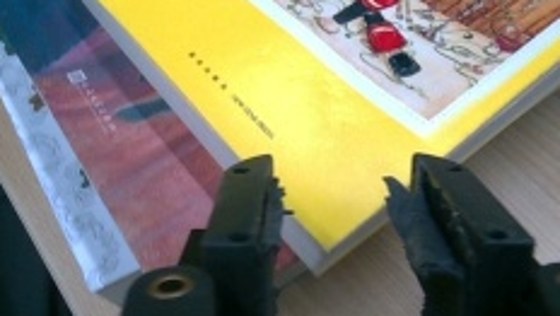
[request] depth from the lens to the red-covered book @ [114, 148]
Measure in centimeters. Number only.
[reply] 16.1
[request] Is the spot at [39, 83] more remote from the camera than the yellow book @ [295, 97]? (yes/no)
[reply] yes
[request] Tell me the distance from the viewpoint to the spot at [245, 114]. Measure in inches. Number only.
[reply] 5.8
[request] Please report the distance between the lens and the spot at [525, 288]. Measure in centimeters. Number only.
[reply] 7.0
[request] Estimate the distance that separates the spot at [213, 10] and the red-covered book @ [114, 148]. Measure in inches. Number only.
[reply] 2.2
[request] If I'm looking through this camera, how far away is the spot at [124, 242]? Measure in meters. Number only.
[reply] 0.146
